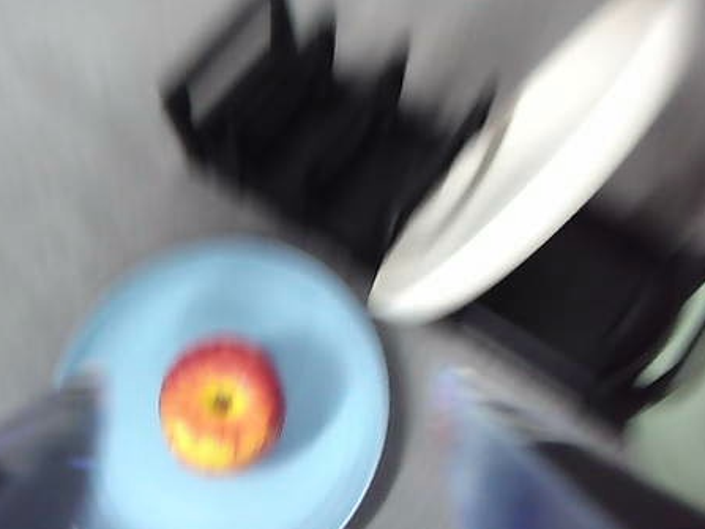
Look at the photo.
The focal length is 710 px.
1. If a hook dragged the apple horizontally until it lined up with the picture's centre, would it move left or right?
Right.
2. Swinging the camera right or left would put the apple closer to the centre of view. Which is it?
Left.
